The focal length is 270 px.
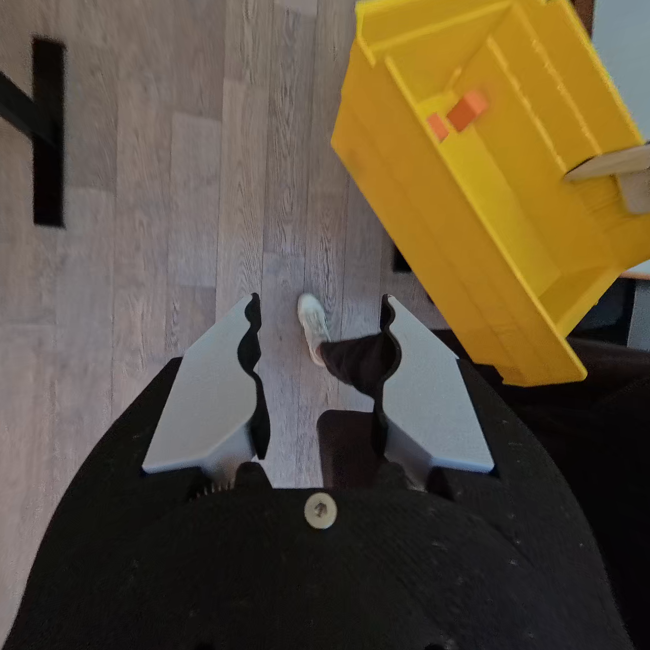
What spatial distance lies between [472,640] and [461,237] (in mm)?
205

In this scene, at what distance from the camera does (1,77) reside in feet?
2.24

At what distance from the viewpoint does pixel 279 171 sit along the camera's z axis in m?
1.06

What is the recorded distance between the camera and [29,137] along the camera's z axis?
0.86 meters

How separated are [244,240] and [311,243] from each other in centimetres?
26.1

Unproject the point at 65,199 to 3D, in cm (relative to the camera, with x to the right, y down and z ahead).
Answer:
(-85.8, -41.6, 90.3)

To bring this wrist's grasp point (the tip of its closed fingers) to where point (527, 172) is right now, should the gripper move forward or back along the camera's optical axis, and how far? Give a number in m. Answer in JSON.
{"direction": "forward", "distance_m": 0.159}

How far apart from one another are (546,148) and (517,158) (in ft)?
0.09

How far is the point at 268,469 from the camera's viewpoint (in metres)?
1.09

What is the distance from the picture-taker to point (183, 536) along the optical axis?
1.84 inches

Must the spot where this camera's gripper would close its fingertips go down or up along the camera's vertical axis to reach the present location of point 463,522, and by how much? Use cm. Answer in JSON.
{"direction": "down", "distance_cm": 5.0}

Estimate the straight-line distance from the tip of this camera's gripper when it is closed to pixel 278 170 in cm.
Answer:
109.7

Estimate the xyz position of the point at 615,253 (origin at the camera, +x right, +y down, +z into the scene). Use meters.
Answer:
(0.314, -0.077, 0.295)

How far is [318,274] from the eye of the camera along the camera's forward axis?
44.02 inches

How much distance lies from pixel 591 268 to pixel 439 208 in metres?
0.26

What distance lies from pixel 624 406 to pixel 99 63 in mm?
1529

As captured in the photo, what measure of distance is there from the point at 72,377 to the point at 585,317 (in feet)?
5.09

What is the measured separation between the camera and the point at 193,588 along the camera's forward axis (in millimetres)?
41

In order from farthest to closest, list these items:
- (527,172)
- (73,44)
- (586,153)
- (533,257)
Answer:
(73,44) → (533,257) → (527,172) → (586,153)

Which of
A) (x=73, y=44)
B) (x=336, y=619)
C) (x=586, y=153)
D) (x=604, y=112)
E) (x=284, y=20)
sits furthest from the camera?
(x=284, y=20)

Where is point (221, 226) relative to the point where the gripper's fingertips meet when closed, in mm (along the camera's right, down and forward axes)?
(-386, -356, 870)

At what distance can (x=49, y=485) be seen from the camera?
0.92m

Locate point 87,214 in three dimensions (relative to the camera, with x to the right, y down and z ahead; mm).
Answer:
(-801, -372, 919)

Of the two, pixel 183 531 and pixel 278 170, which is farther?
pixel 278 170

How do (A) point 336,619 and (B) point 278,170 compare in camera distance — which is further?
(B) point 278,170

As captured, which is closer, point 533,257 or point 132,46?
point 533,257

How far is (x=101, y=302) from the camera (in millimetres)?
939
